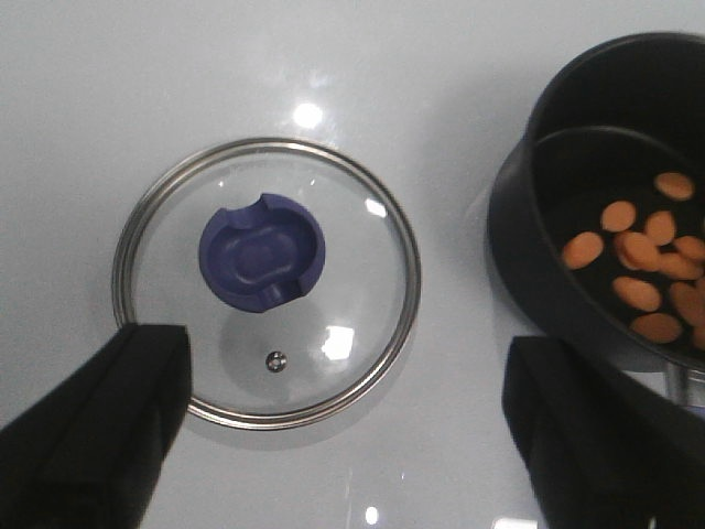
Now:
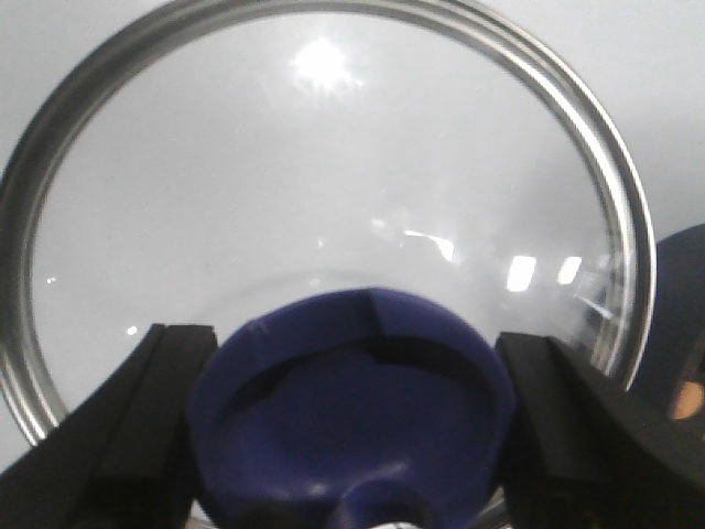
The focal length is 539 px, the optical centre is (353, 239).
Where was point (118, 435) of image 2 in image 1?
on the gripper
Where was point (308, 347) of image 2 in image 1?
moved
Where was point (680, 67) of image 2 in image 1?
[566, 26]
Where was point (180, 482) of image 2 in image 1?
on the gripper
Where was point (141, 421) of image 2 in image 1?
on the gripper
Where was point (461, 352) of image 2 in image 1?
on the gripper
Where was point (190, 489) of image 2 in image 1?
on the gripper
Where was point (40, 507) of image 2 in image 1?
on the gripper
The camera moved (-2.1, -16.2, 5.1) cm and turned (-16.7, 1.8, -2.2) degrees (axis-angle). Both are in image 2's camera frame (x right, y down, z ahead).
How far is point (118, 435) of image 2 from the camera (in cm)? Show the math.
Match in image 1: it moves with the camera, so can't triangulate
Depth by eye ~ 7.7 cm
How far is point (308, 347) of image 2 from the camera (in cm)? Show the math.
Match in image 1: it moved, so can't triangulate
Depth by eye ~ 8.5 cm
